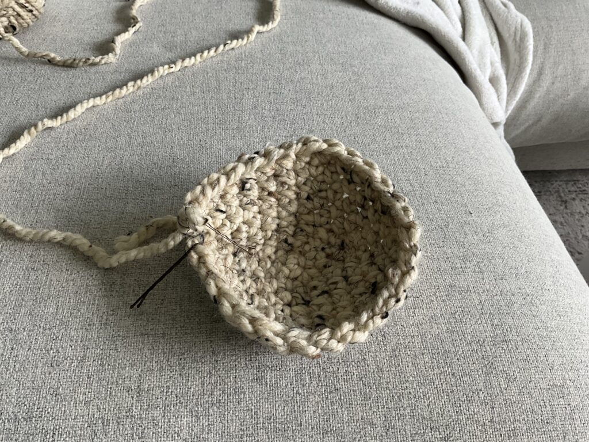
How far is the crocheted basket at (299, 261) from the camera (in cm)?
26.5
